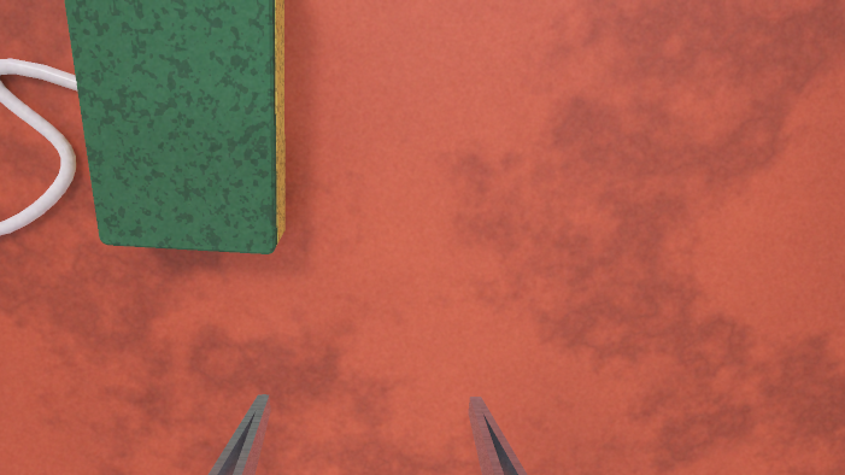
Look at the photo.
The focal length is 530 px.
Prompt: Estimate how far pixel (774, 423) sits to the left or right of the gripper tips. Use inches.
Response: right: 8.0

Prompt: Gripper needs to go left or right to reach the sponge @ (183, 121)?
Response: left

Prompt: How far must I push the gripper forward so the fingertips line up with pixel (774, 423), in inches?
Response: 4.9

